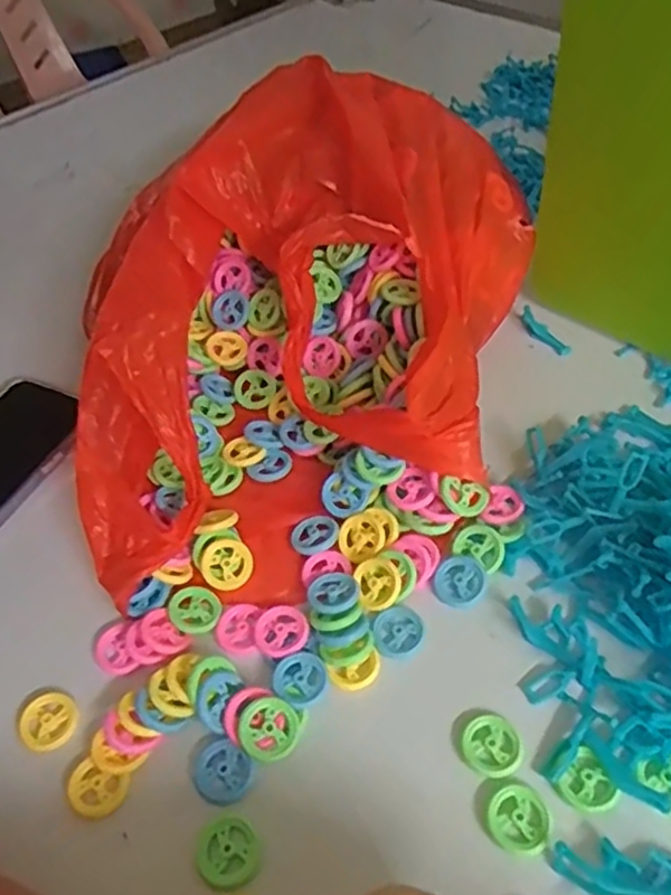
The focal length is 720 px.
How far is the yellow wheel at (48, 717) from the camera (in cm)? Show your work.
Endpoints: (47, 689), (47, 752)
Real span ≈ 3.3 cm
Span in pixels = 752 − 689 = 63 px
Depth = focal length × real span ÷ span in pixels = 720 × 3.3 ÷ 63 = 37.7 cm
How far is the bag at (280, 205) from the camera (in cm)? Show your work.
Endpoints: (294, 62), (294, 604)
Real span ≈ 35.5 cm
Span in pixels = 604 − 62 = 542 px
Depth = focal length × real span ÷ span in pixels = 720 × 35.5 ÷ 542 = 47.2 cm
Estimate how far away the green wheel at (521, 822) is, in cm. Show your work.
Endpoints: (517, 781), (518, 854)
Real span ≈ 3.4 cm
Span in pixels = √((518 − 517)² + (854 − 781)²) = 73 px
Depth = focal length × real span ÷ span in pixels = 720 × 3.4 ÷ 73 = 33.5 cm
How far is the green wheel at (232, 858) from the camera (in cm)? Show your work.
Endpoints: (229, 815), (229, 892)
Real span ≈ 3.5 cm
Span in pixels = 892 − 815 = 77 px
Depth = focal length × real span ÷ span in pixels = 720 × 3.5 ÷ 77 = 32.7 cm
